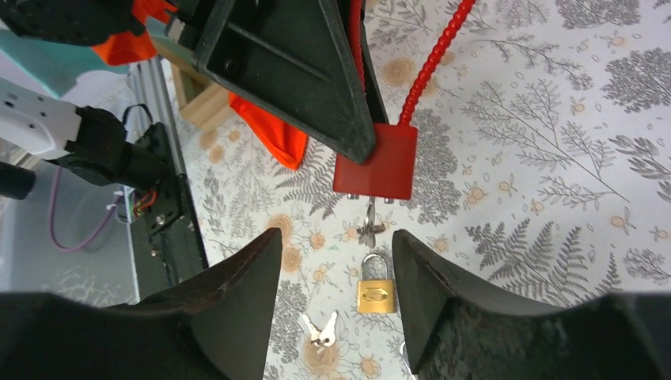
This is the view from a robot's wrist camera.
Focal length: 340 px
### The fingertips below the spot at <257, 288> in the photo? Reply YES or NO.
NO

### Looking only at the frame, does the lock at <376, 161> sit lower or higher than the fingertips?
higher

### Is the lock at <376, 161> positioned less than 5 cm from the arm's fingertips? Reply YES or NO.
YES

